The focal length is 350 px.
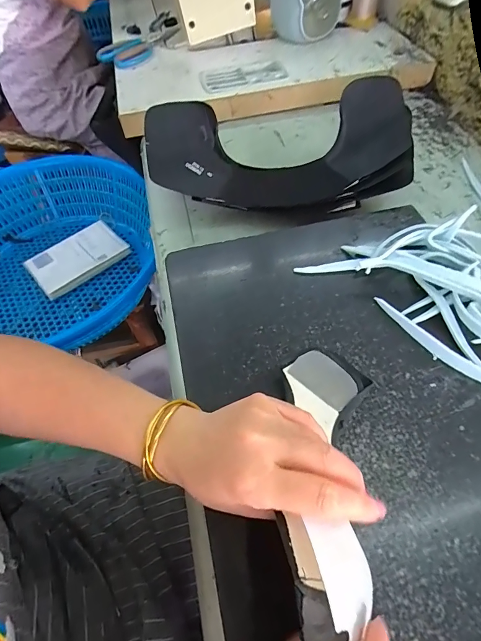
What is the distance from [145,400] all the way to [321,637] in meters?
0.172

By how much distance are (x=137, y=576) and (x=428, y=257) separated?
15.77 inches

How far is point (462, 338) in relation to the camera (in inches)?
12.49

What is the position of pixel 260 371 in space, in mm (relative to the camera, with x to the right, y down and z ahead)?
(18, 45, 310)

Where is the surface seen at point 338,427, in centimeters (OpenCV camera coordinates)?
(7.4, 8.1, 26.8)

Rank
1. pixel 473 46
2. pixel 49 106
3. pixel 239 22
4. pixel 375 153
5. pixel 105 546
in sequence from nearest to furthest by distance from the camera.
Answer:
1. pixel 105 546
2. pixel 375 153
3. pixel 473 46
4. pixel 239 22
5. pixel 49 106

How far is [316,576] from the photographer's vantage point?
0.597 feet

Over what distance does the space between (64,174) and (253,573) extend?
93.8 centimetres

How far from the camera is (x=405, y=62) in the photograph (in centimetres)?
63.0

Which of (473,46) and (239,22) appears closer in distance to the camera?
(473,46)

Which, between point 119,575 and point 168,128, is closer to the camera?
point 119,575

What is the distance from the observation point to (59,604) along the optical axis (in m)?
0.279

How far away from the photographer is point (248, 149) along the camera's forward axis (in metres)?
0.582

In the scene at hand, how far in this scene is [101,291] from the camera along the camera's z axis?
2.549ft

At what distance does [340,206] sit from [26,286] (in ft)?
2.337

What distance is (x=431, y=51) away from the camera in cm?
64.7

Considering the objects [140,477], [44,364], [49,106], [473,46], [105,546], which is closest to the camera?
[44,364]

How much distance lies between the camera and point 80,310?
0.748 m

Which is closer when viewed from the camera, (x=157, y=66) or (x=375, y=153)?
(x=375, y=153)

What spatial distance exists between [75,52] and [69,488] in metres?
1.153

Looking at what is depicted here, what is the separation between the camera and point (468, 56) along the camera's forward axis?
1.857 ft

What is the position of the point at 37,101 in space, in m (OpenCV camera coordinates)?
(-0.552, -0.594, 0.958)

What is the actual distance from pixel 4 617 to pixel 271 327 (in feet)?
0.867
